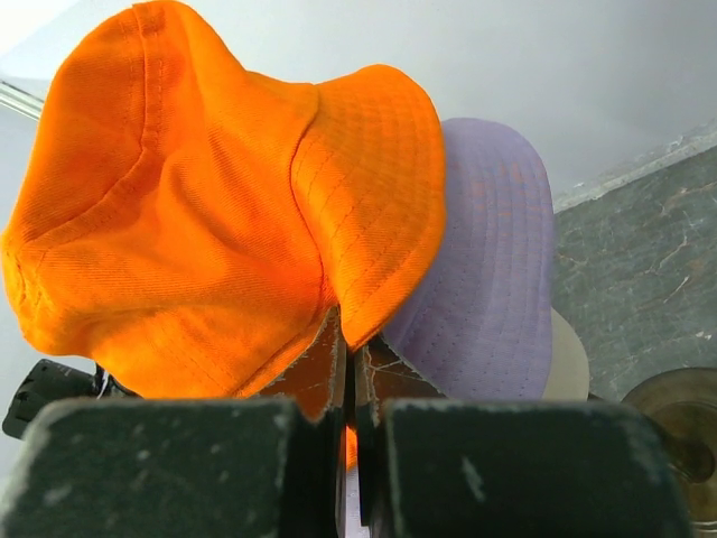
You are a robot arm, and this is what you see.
1. Give the 3D distance separating point x=73, y=386 and point x=308, y=166.
(a) 28.1 in (b) 89.1 in (c) 50.0 in (d) 15.8 in
(d)
2. Is point x=291, y=390 less than 1 in from the camera?
(a) No (b) Yes
(a)
3. point x=73, y=386 or point x=308, y=166 nearer to camera
(a) point x=308, y=166 (b) point x=73, y=386
(a)
4. Is point x=403, y=24 more distant from the camera than 30 in?
(a) Yes (b) No
(b)
5. How long would a straight line from point x=291, y=390 to point x=403, y=24 be?
(a) 18.2 in (b) 8.4 in
(a)
